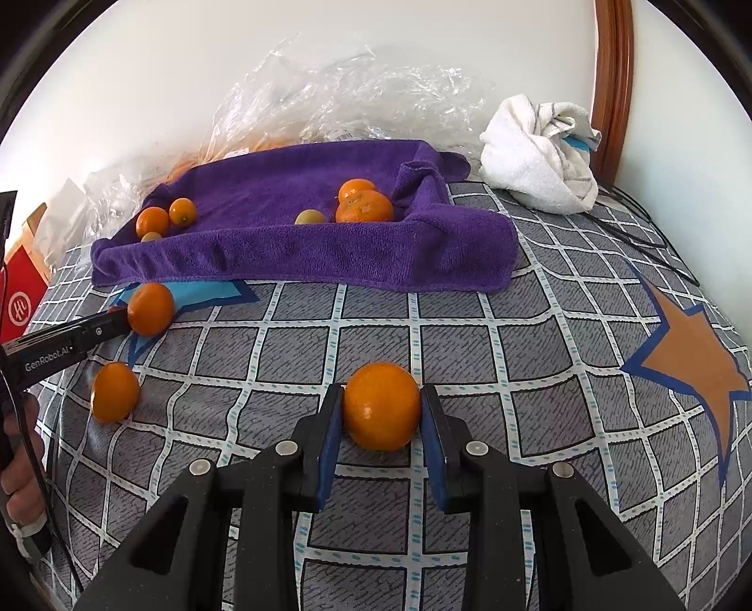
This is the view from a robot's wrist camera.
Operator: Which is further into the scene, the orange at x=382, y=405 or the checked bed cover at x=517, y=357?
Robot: The checked bed cover
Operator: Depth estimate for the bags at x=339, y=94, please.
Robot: 13.1 inches
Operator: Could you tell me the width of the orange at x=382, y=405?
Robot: 1.2 inches
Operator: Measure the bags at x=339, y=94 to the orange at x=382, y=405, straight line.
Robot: 17.3 inches
